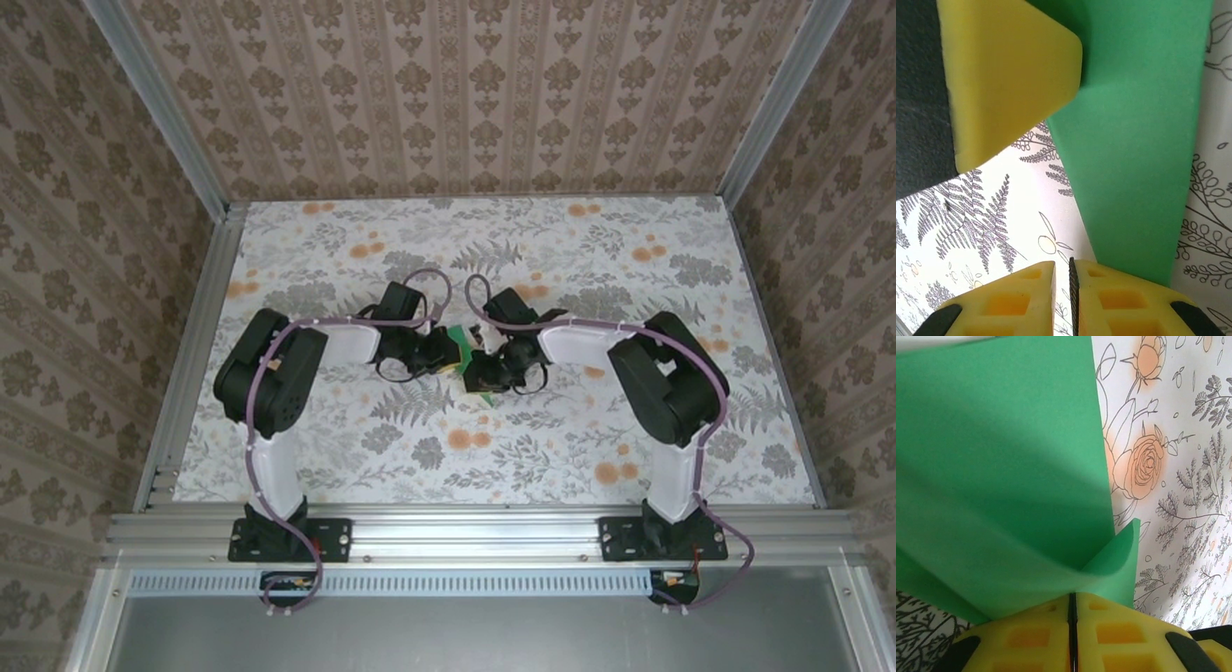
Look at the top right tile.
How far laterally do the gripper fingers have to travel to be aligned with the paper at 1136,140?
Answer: right: 1.8 cm
